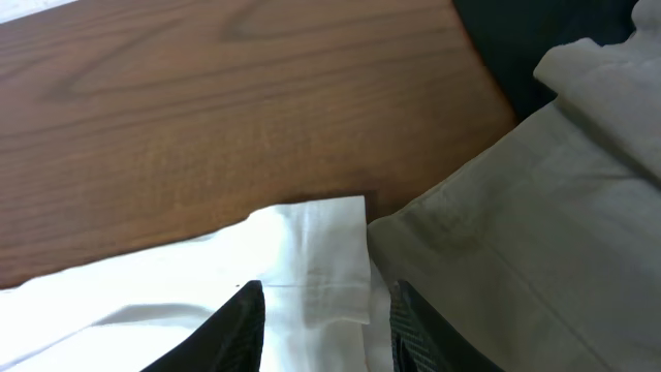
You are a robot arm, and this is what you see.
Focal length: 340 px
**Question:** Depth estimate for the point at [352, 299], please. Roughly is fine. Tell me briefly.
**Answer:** It's about 13 centimeters away.

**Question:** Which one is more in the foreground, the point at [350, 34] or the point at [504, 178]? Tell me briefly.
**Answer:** The point at [504, 178] is closest.

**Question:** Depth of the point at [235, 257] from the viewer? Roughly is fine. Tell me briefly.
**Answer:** 15 centimeters.

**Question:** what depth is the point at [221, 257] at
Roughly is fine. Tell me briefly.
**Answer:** It's about 16 centimeters away.

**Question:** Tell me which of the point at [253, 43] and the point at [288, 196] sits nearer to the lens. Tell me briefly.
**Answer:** the point at [288, 196]

